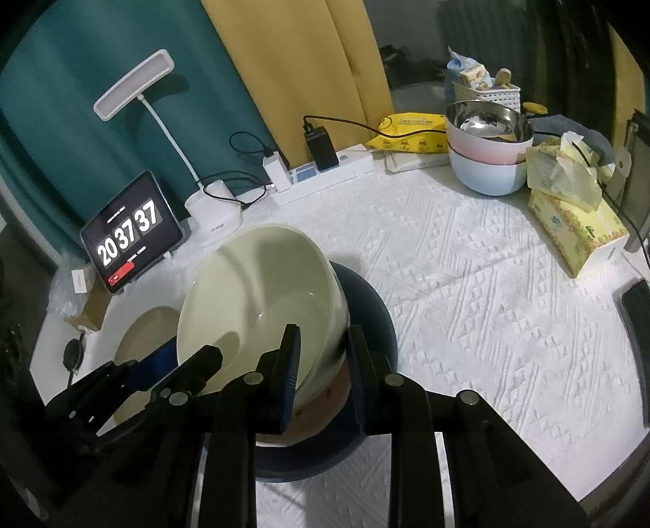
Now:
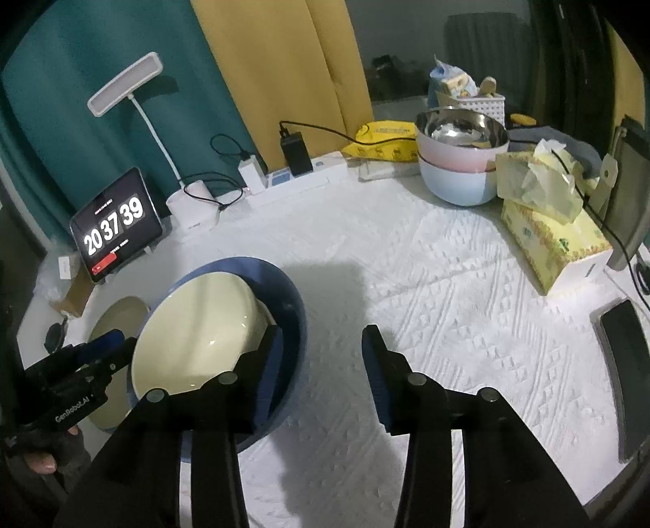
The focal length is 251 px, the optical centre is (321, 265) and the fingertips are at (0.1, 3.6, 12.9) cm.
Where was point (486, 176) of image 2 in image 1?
[516, 167]
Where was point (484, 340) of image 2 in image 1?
[528, 322]
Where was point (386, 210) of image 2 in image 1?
[420, 202]
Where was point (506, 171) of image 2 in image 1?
[536, 164]
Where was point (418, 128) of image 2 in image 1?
[449, 121]
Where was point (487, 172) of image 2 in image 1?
[517, 164]
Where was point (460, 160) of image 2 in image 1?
[492, 153]
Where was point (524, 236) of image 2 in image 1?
[553, 224]
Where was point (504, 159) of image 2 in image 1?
[534, 152]
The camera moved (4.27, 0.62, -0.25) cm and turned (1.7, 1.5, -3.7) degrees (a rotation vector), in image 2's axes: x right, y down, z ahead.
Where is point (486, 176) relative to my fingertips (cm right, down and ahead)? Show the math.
In image 1: (516, 167)
Lens distortion: too large to triangulate
Depth by eye: about 21.2 cm
Right of the camera: about 17.5 cm
Down from the camera: about -9.5 cm
From the fingertips = (right, down, depth) - fingertips = (17.5, -9.5, 21.2) - (0.1, 3.6, 12.9) = (17.4, -13.1, 8.3) cm
Between the fingers? no
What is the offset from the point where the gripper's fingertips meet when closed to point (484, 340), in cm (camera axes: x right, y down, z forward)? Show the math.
In image 1: (528, 322)
Lens distortion: too large to triangulate
Depth by eye: about 17.0 cm
Right of the camera: about 13.5 cm
Down from the camera: about 6.3 cm
From the fingertips = (right, down, depth) - fingertips = (13.5, 6.3, 17.0) - (0.1, 3.6, 12.9) = (13.4, 2.7, 4.1) cm
Between the fingers? no
